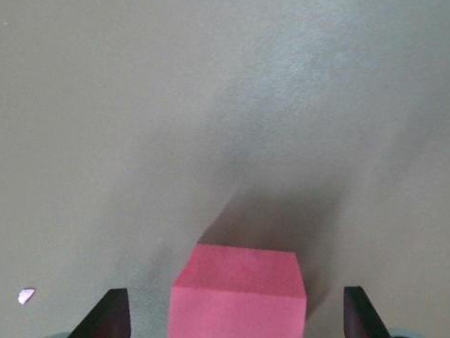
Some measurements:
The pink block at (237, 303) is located 7 millimeters from the end effector's fingertips.
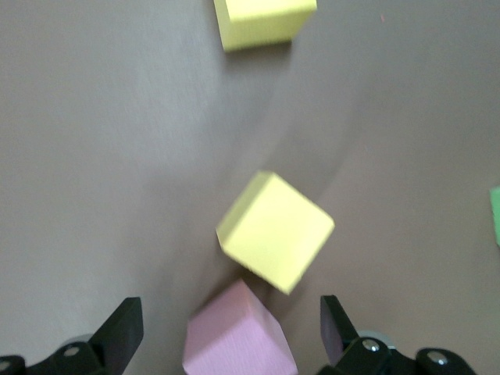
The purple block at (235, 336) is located 62 millimeters from the end effector's fingertips.
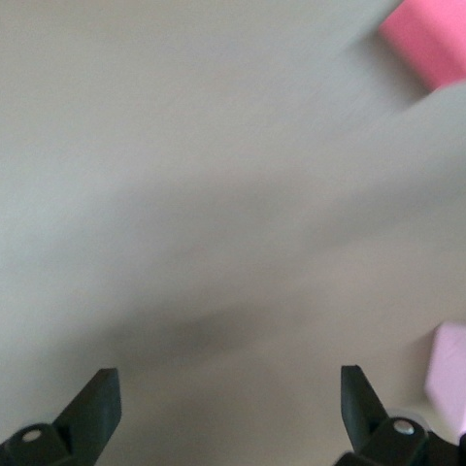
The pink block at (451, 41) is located 207 millimeters from the end effector's fingertips.
